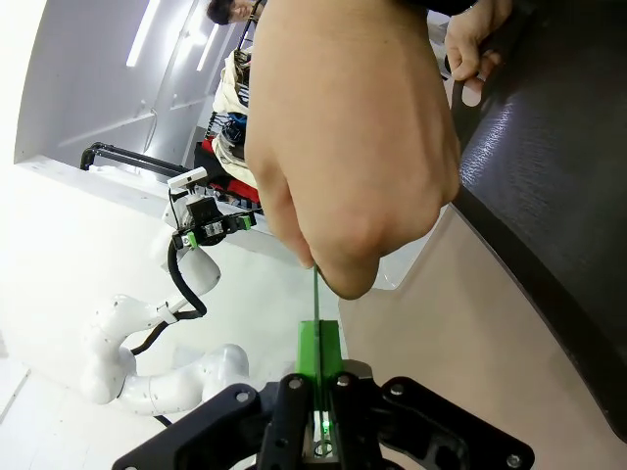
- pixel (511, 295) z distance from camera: 0.3 m.
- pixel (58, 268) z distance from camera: 1.8 m.
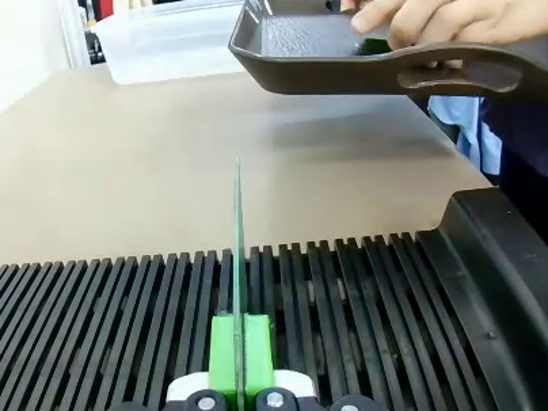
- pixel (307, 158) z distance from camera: 0.4 m.
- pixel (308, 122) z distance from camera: 0.5 m.
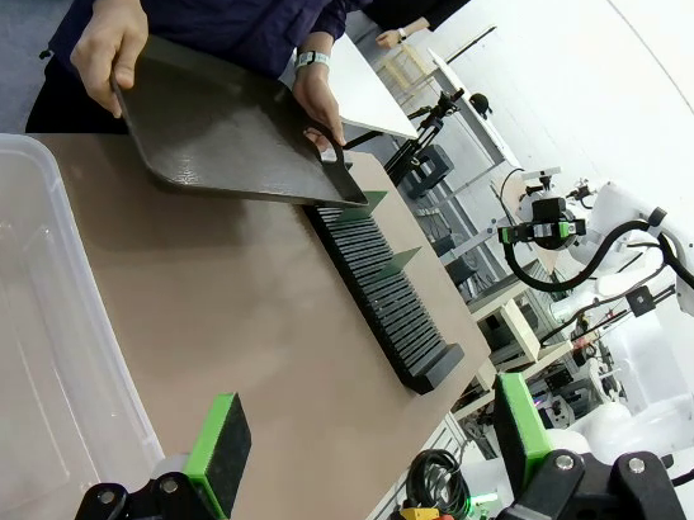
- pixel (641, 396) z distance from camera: 2.6 m.
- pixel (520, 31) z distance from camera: 3.1 m.
